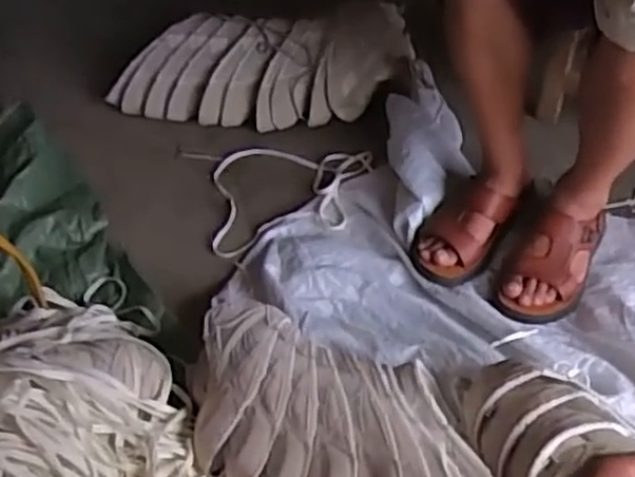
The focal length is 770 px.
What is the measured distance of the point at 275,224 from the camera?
4.901 ft

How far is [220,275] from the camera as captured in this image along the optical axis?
144.4 centimetres

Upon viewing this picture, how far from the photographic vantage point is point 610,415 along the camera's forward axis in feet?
3.007

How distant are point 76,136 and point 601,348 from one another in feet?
4.312

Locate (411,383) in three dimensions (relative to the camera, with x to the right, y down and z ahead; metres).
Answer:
(0.120, 0.184, 0.973)

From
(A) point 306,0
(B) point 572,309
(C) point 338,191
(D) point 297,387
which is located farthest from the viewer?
(A) point 306,0

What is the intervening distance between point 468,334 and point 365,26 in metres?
0.788

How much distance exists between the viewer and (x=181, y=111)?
1804 millimetres

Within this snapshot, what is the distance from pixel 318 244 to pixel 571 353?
0.500 metres

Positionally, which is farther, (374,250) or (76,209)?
(76,209)

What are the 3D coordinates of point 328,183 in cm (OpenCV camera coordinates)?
(2.3, -11.2, 156.0)

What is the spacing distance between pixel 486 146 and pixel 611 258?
0.299 meters

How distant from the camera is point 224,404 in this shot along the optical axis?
997 millimetres

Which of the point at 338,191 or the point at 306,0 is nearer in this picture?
the point at 338,191

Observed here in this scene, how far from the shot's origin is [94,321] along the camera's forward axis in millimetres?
1228

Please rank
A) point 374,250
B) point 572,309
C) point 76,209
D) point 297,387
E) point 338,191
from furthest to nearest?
point 76,209, point 338,191, point 374,250, point 572,309, point 297,387

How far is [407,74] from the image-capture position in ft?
5.517

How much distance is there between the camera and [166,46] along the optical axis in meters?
1.813

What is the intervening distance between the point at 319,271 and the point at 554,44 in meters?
0.641

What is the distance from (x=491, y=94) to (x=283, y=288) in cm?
47.5

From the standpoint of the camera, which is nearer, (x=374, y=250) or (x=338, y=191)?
(x=374, y=250)

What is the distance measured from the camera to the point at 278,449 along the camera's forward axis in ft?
3.099

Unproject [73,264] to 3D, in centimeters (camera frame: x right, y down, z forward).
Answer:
(-48.4, 5.1, 157.0)
